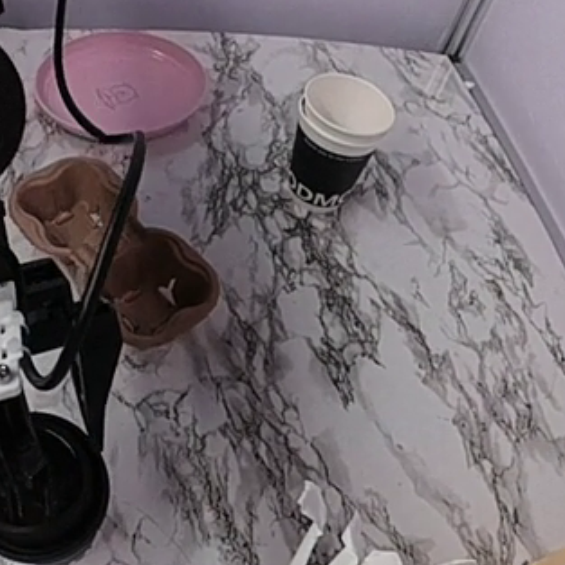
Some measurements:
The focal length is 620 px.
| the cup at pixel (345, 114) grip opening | 7.9 cm |
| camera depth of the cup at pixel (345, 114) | 57.9 cm |
